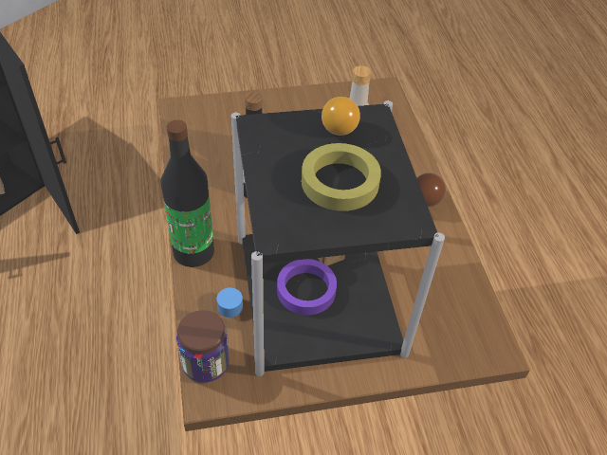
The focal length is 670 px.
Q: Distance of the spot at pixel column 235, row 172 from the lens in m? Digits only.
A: 1.12
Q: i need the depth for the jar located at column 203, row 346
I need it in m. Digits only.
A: 1.00
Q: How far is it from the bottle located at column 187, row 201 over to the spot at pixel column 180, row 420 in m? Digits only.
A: 1.08
